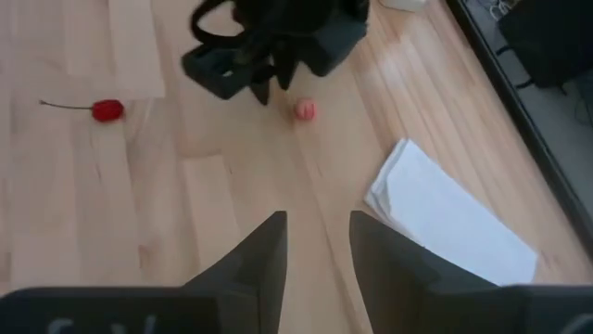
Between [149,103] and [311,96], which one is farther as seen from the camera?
[311,96]

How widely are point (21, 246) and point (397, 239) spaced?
0.308 m

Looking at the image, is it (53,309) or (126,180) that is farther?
(126,180)

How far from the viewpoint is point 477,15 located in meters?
2.191

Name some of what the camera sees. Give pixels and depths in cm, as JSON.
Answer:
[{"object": "ball", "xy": [304, 109], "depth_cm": 37.7}]

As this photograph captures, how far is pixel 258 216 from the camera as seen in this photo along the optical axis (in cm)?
31.5

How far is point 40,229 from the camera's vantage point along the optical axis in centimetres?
25.6

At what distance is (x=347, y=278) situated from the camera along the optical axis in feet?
1.045

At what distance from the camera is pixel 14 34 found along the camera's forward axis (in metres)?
0.313

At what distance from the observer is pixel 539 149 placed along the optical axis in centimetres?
47.0

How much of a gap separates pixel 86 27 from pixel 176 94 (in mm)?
128

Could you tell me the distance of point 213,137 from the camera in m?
0.333

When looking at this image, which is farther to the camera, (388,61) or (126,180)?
(388,61)

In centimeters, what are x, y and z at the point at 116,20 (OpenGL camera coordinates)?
(-21.1, 17.6, -35.4)

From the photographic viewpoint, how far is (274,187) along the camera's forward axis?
33.2 centimetres

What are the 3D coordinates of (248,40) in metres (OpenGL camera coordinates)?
(-0.040, 0.112, -0.262)

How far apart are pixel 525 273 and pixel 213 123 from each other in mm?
432

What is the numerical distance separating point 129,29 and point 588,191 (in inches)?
98.38
